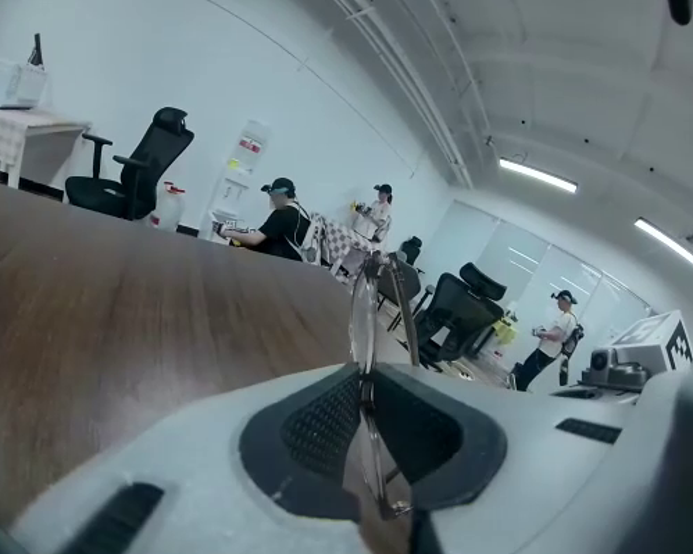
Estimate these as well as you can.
Quick one: depth of the spot at pixel (x=186, y=390)?
0.2 metres.
Along the viewing direction, how far away is the spot at pixel (x=168, y=202)?
1: 1.3 metres 2: 2.2 metres
1: 1.3 metres
Give me the depth of the spot at pixel (x=527, y=125).
1: 2.0 metres 2: 3.5 metres
1: 2.0 metres
does the spot at pixel (x=197, y=189) sit closer to the lens than the spot at pixel (x=552, y=311) does
1: No 2: Yes
2: Yes
Do you think the spot at pixel (x=300, y=340) or the spot at pixel (x=363, y=153) is closer to the camera?
1: the spot at pixel (x=300, y=340) 2: the spot at pixel (x=363, y=153)
1: the spot at pixel (x=300, y=340)
